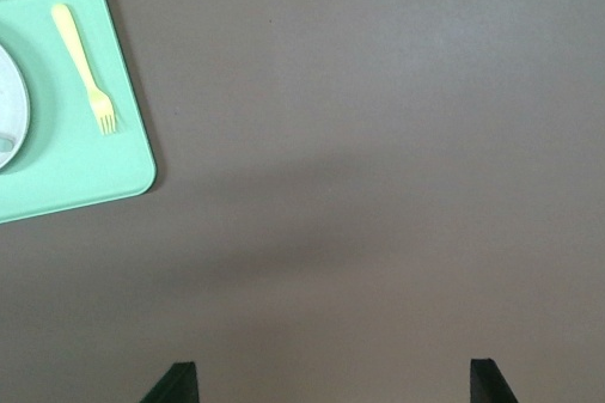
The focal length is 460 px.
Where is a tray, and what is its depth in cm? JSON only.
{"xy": [87, 166], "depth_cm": 58.3}
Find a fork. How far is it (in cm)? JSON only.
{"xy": [86, 69], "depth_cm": 55.6}
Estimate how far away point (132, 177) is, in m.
0.585
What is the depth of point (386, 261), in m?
0.607
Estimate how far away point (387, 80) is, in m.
0.558
